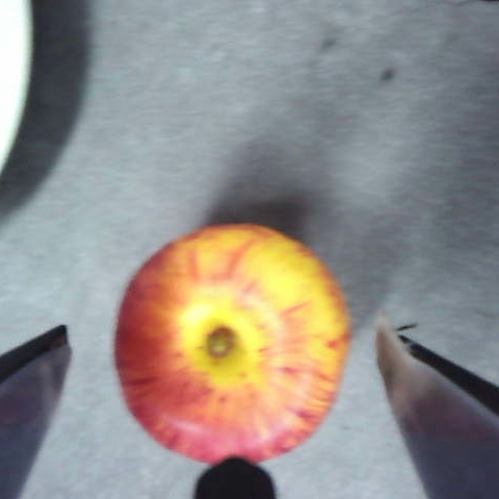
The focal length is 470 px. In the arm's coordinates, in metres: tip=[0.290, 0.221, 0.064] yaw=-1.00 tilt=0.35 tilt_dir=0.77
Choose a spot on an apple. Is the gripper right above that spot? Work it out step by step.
Apple: at (232, 337)
Spot straight below the gripper: (227, 338)
Gap right in the image ≈ 0.002 m
Gap up in the image ≈ 0.003 m
Image right, in the arm's axes = (cos(yaw), sin(yaw)) = (cos(-1.00), sin(-1.00)) = (0.540, -0.841)
Image up, in the arm's axes = (-sin(yaw), cos(yaw)) = (0.841, 0.540)
Move = gap right * image right + gap up * image up = 0.002 * (0.540, -0.841) + 0.003 * (0.841, 0.540) = (0.004, 0.000) m
New position = tip + move = (0.290, 0.221) + (0.004, 0.000) = (0.294, 0.221) m
Length of the move = sqrt(0.004^2 + 0.000^2) = 0.004 m
Lined up (within 0.02 m)? 0.004 < 0.02, so yes
